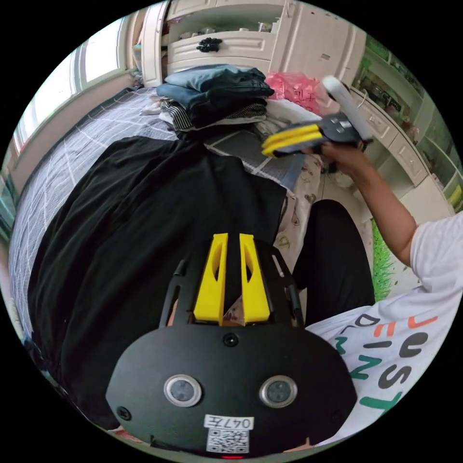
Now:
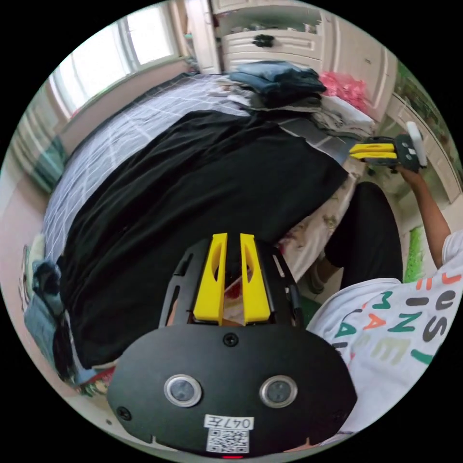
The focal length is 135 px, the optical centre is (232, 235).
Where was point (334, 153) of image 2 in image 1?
[282, 175]
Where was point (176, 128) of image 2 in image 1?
[96, 168]
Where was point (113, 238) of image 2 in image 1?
[59, 326]
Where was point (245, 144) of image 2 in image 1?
[163, 188]
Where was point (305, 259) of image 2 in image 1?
hidden
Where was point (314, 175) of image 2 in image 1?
[253, 219]
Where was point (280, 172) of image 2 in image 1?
[206, 228]
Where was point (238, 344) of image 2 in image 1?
on the gripper
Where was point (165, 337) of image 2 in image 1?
on the gripper
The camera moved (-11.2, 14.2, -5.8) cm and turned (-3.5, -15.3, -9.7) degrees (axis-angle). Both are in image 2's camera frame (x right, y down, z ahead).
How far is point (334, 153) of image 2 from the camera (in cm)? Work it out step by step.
Match in image 1: (282, 175)
Lens distortion: too large to triangulate
Depth by eye ≈ 40.0 cm
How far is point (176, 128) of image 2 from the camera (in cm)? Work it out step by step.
Match in image 1: (96, 168)
Lens distortion: too large to triangulate
Depth by eye ≈ 47.6 cm
